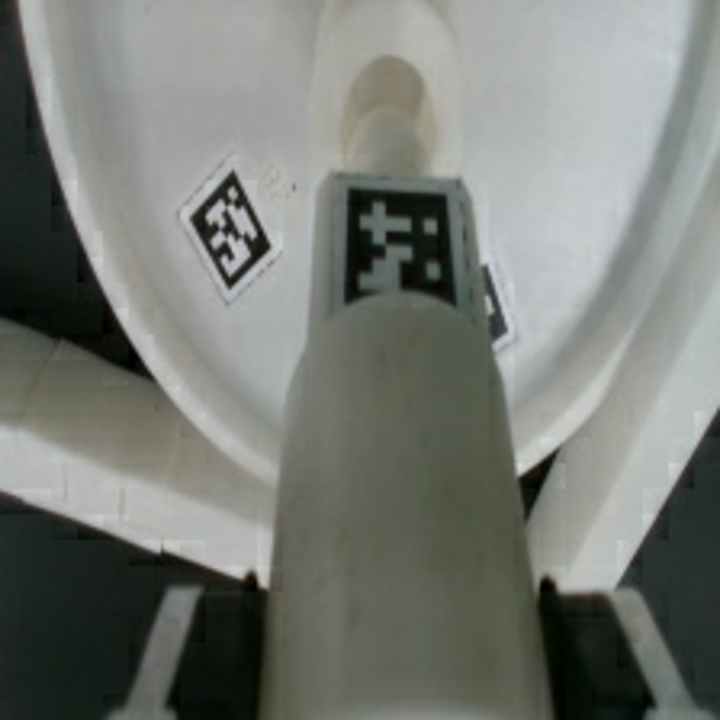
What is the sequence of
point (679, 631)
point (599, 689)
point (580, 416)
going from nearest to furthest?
point (599, 689), point (580, 416), point (679, 631)

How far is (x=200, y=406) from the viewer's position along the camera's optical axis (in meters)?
0.187

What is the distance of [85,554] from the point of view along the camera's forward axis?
244mm

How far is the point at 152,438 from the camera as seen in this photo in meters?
0.192

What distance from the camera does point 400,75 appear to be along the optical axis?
122 millimetres

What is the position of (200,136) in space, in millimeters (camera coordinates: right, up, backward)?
(-52, 39, -163)

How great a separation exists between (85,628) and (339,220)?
240mm

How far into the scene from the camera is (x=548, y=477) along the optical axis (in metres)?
0.213

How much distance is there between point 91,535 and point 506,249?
0.656ft

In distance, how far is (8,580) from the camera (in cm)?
25.2

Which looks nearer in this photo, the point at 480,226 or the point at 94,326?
the point at 480,226

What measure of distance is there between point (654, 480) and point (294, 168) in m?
0.136

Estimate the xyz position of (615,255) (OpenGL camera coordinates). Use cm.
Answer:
(8.6, 1.9, -17.4)

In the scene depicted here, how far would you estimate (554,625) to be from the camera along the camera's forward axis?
0.263 feet

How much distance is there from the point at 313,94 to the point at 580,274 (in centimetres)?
10.1

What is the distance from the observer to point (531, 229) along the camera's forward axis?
0.172 meters

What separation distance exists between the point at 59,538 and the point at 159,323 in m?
0.109

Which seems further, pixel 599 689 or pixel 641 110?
pixel 641 110

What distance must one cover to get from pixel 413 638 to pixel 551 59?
0.403 ft

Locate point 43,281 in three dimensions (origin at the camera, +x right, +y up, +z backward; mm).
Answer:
(-120, 15, -190)

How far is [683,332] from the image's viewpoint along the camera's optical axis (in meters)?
0.158

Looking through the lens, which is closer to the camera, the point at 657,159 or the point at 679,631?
the point at 657,159

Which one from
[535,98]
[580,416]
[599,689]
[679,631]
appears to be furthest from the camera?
[679,631]
